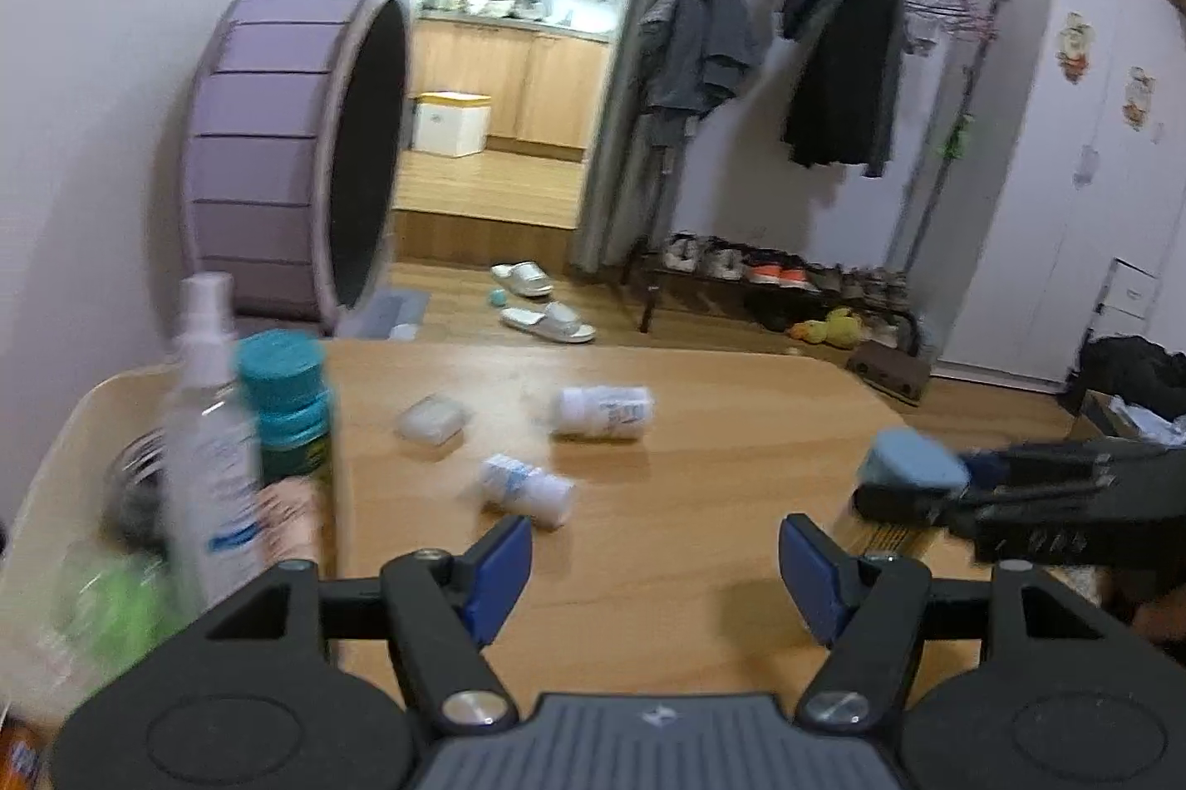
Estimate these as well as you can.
To switch this shot from landscape to portrait, suppose you rotate it a quarter turn to the right, clockwise. Would the teal-lidded jar then sit above or below the white-capped bottle located at <583, 410>? -> above
Suppose you trimmed away the left half of the picture. Would most of the teal-lidded jar remain? -> no
